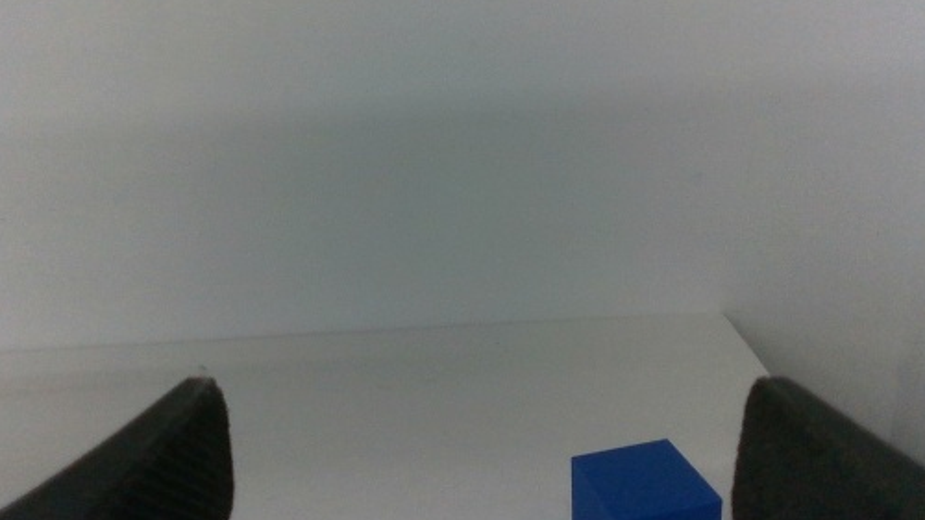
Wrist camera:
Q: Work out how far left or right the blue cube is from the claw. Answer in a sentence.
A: The off-center distance of the blue cube from the gripper centerline is 0.076 m right.
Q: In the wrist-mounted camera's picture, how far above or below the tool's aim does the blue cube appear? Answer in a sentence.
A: The gripper-frame vertical offset from the gripper line to the blue cube comes out to 0.156 m down.
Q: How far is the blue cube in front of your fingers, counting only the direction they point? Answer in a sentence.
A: Along the gripper's pointing direction, the blue cube lies ahead of the fingertips by 0.182 m.
